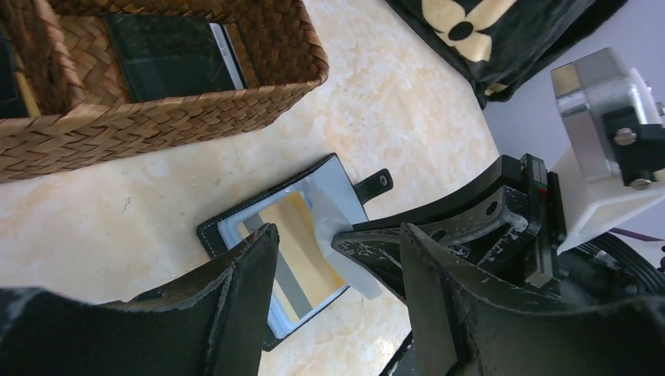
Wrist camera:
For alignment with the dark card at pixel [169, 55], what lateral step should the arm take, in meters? 0.119 m to the left, roughly.
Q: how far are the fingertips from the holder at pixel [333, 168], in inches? roughly 6.5 in
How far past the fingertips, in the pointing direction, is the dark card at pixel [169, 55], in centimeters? Around 14.2 cm to go.
